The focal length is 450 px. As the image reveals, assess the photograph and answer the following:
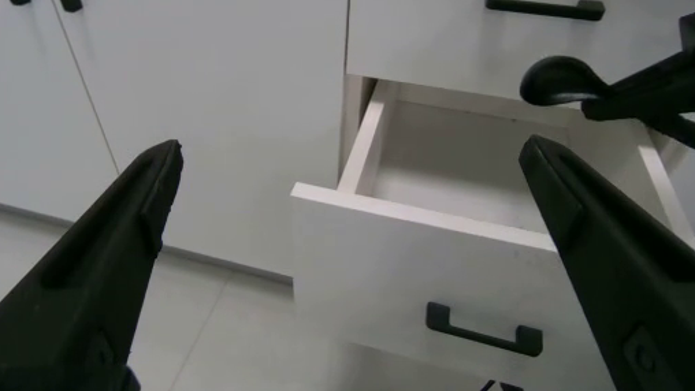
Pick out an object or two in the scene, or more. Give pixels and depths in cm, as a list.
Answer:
- spoon (560, 79): 30.6 cm
- black handle (543, 7): 41.4 cm

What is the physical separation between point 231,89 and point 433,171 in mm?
309

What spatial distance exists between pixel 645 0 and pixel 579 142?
29.9 centimetres

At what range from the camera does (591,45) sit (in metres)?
0.450

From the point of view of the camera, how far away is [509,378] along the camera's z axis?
47.2 cm

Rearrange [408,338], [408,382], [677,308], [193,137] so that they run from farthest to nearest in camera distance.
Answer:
1. [408,382]
2. [193,137]
3. [408,338]
4. [677,308]

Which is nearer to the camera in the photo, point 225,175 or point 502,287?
point 502,287

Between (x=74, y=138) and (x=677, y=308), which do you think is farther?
(x=74, y=138)

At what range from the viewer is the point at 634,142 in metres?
0.531

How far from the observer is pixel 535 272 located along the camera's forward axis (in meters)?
0.371

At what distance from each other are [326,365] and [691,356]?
2.522ft

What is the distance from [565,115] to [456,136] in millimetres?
173

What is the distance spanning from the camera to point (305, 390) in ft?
2.501

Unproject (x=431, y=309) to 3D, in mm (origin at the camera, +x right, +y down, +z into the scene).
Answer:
(76, 105, 423)

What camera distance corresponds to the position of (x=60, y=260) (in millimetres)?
81

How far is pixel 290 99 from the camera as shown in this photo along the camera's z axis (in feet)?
1.836

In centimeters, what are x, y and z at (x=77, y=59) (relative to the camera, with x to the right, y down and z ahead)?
(-37.1, -18.6, 58.6)

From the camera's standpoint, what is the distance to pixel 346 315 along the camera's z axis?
47.0 cm
